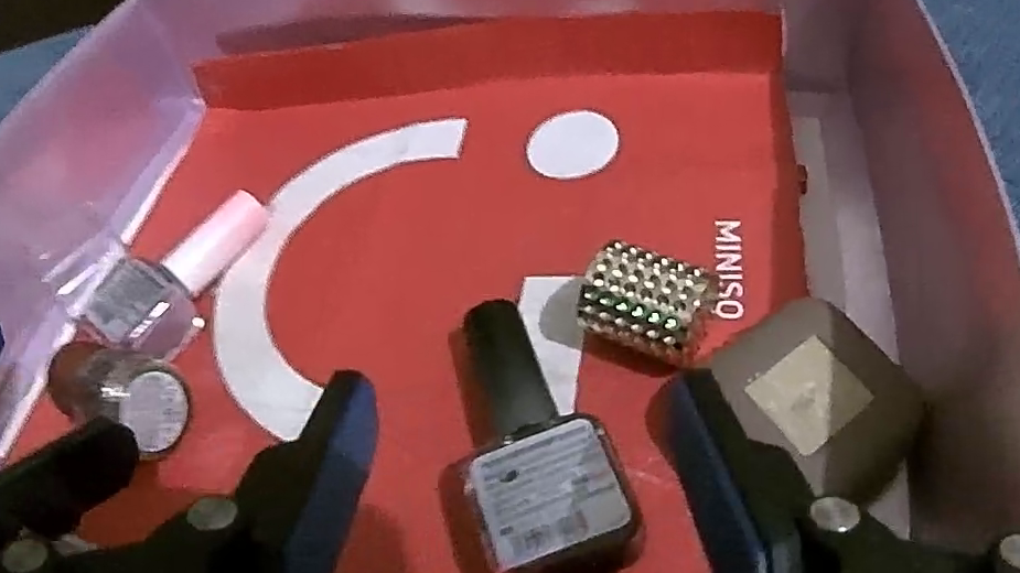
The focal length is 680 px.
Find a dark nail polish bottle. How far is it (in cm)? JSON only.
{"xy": [550, 499], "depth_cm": 13.4}
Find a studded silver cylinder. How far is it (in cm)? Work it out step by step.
Location: (642, 301)
Edge pixels: (583, 278), (705, 323)
Span in the image = √((705 - 583)² + (323 - 278)²) = 130 px
Physical span ≈ 3.2 cm
Distance from the camera = focal length × physical span / span in the image = 680 × 3.2 / 130 = 16.7 cm
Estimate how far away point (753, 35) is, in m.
0.23
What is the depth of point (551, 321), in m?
0.19
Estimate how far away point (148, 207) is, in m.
0.26
